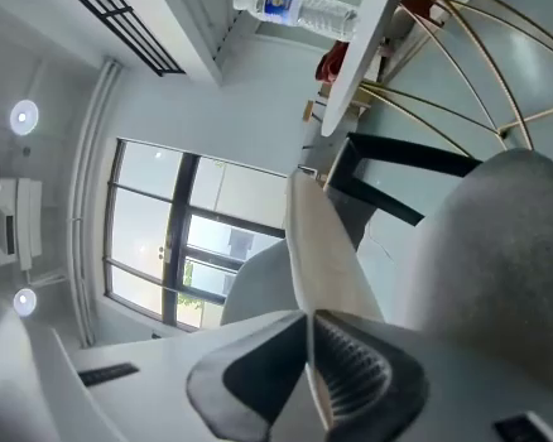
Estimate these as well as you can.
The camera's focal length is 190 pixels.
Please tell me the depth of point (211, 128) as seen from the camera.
9.7 feet
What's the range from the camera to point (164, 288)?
11.5 feet
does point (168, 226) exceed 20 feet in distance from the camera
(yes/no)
No
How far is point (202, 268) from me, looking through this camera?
11.5 feet
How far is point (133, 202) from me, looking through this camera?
11.3 feet
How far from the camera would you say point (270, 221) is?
10.9 feet
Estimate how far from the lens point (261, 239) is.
11.0 feet
